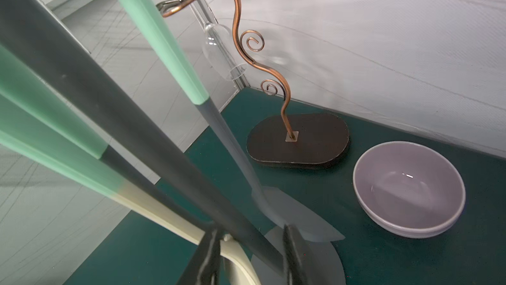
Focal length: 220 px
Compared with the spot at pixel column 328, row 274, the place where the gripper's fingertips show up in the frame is higher.
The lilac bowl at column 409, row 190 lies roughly 31.6 cm from the fingertips.
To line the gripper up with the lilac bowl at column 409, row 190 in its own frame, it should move 22.7 cm right and 14.0 cm down.
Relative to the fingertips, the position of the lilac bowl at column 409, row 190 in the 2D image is higher.
